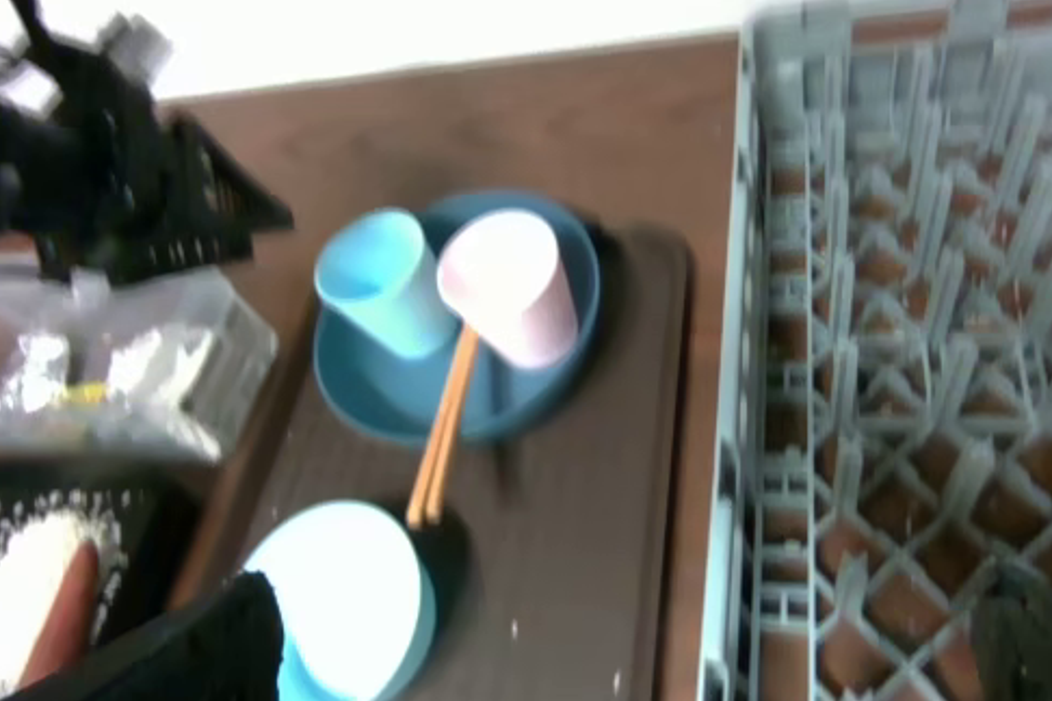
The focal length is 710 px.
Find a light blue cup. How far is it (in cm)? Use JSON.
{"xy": [373, 271], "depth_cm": 47.7}
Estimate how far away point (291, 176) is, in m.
0.671
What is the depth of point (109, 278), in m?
0.354
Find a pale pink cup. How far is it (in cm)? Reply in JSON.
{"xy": [503, 282], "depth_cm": 43.1}
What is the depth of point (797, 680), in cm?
34.2
